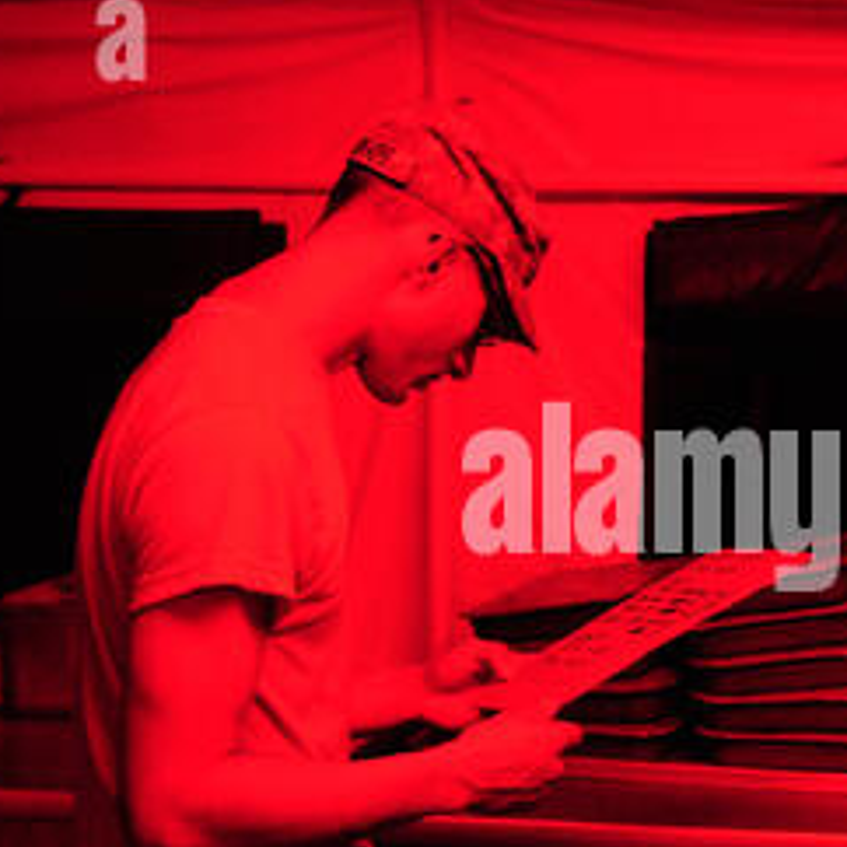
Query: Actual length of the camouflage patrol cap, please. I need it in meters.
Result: Somewhere around 0.29 m.
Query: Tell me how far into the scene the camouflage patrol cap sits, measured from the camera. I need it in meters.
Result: It's roughly 2.24 m from the lens.
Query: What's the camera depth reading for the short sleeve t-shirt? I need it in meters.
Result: Somewhere near 1.98 m.
